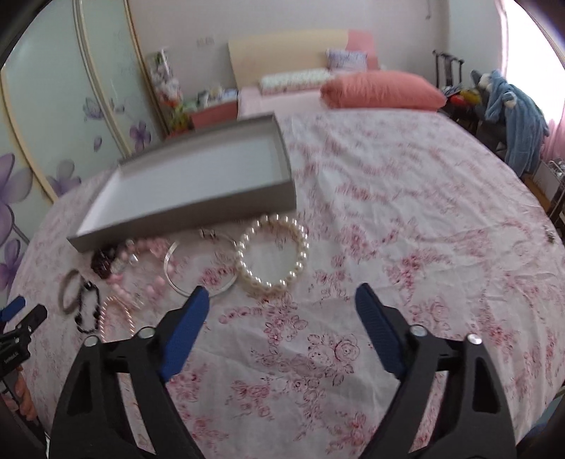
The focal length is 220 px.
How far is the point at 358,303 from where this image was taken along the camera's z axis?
0.10 m

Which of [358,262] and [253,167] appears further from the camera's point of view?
[253,167]

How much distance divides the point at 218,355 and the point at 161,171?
292 mm

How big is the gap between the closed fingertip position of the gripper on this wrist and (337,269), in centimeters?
4.9

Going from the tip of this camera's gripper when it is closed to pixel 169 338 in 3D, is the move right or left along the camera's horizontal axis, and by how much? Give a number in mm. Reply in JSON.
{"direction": "left", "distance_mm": 43}

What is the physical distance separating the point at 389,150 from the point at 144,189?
36.0 centimetres

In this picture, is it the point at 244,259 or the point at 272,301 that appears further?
the point at 244,259

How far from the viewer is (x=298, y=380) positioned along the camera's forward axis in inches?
4.26

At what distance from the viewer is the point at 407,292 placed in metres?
0.13

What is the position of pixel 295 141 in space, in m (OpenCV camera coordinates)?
(0.018, -0.128, 0.300)

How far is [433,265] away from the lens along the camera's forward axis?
142mm

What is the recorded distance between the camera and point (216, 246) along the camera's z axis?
188mm

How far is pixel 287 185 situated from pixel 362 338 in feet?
0.43

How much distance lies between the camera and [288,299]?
0.15 meters

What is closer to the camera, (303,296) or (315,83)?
(303,296)

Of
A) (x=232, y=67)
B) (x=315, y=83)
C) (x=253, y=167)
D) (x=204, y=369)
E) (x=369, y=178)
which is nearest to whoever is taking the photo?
(x=204, y=369)

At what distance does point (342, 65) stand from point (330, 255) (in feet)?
7.10

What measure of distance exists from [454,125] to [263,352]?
53.8cm

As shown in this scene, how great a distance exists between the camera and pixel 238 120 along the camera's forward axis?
32.1 cm

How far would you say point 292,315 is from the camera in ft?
0.46

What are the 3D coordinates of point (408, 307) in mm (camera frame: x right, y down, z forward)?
(88, 54, 126)

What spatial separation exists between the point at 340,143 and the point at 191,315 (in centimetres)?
27.7

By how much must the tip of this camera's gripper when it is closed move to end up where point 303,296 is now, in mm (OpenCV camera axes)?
(14, 10, 17)

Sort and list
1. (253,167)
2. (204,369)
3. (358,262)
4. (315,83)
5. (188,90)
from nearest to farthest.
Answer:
(204,369) < (358,262) < (253,167) < (315,83) < (188,90)

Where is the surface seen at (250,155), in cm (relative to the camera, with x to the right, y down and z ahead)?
(-4.4, -10.1, 28.5)

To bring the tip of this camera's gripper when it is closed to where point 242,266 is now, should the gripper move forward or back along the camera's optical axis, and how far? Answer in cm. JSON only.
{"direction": "forward", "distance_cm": 3.9}

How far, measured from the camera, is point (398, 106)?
0.92 metres
